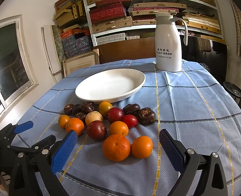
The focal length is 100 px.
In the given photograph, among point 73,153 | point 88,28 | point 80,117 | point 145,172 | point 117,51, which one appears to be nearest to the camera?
point 145,172

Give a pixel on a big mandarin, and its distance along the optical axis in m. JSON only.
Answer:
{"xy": [116, 148], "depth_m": 0.138}

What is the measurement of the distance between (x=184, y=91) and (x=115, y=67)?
452mm

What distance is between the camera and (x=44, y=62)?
1.10 metres

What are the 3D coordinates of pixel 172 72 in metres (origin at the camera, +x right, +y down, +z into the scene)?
(0.248, -0.122, 0.429)

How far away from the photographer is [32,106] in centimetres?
37.5

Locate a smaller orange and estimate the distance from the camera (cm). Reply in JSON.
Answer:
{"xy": [141, 147], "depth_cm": 14.0}

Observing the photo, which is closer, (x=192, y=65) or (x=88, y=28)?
(x=192, y=65)

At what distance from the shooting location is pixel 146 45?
1.08 meters

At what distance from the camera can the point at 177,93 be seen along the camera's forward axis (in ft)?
0.93

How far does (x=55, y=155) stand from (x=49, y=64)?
1.61 meters

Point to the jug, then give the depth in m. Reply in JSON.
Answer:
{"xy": [168, 43], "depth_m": 0.373}

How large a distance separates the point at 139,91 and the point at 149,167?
242 millimetres

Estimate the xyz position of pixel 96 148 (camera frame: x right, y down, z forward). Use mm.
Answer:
(-47, 99, 178)

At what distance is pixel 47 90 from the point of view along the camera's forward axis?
1.20 meters

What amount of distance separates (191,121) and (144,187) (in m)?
0.17

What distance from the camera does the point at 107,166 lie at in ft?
0.47

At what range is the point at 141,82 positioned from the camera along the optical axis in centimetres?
32.0

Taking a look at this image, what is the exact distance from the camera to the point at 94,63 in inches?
50.41

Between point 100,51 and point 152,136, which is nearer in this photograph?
point 152,136

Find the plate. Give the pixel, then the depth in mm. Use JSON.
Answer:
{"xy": [85, 88], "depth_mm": 386}
